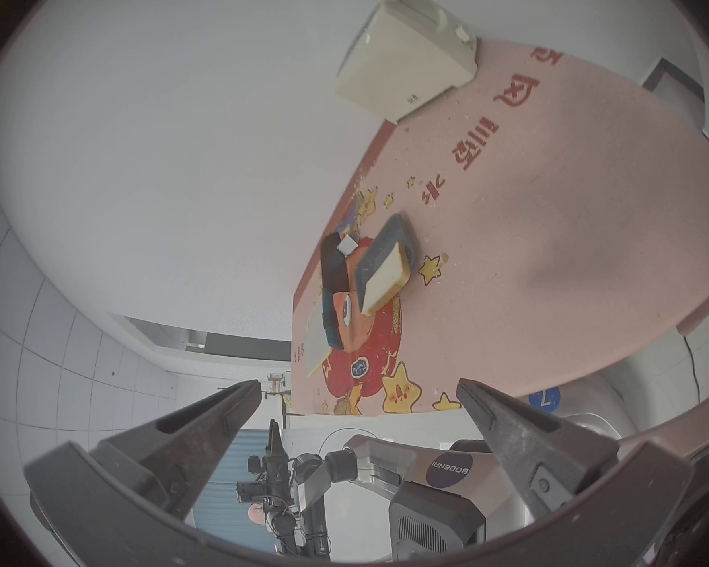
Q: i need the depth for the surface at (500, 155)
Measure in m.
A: 0.20 m
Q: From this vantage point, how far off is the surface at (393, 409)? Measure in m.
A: 0.28 m
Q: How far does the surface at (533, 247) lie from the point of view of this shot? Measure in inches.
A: 6 in
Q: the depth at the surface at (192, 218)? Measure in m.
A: 0.63 m
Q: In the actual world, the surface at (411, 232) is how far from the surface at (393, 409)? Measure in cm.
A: 29 cm
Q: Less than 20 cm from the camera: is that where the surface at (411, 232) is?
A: No
